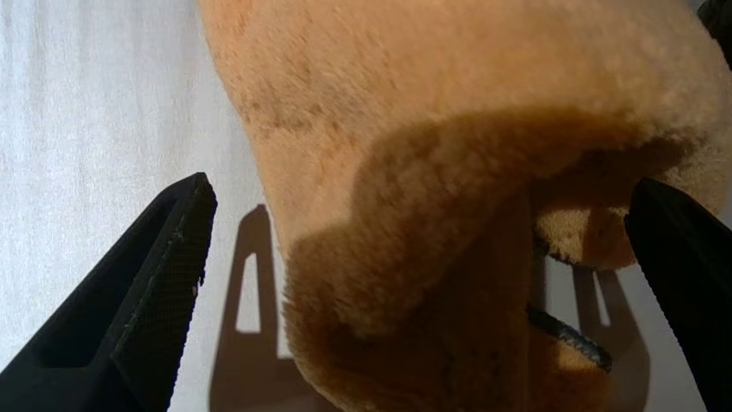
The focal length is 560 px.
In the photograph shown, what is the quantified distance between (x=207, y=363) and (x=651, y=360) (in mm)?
147

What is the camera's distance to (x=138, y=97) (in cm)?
16.9

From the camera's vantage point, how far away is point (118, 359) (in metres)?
0.077

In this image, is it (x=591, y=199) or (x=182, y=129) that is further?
(x=182, y=129)

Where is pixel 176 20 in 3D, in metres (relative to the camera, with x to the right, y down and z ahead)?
(-0.058, -0.056, 0.173)

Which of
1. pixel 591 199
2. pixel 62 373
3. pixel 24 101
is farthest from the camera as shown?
pixel 24 101

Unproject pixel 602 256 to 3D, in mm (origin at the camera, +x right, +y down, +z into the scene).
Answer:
(67, 14, 156)

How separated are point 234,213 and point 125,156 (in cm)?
3.5

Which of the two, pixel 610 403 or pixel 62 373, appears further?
pixel 610 403

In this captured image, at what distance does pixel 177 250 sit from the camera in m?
0.100

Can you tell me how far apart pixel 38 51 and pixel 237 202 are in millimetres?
72

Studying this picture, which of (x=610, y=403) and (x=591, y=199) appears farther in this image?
(x=610, y=403)

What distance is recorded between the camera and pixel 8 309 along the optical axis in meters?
0.156

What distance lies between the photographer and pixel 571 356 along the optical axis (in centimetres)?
14.5

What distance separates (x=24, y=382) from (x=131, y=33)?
0.126 meters

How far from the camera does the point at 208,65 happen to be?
17.3cm

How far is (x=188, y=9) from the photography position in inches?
6.85

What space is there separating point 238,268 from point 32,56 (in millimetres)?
85

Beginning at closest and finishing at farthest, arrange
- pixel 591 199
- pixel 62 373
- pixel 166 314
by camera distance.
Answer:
pixel 62 373 < pixel 166 314 < pixel 591 199

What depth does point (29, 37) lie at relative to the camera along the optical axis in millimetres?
165

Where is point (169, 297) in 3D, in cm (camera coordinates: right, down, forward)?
(-3.3, 1.6, 9.5)

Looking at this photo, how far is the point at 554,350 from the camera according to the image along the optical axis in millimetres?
145
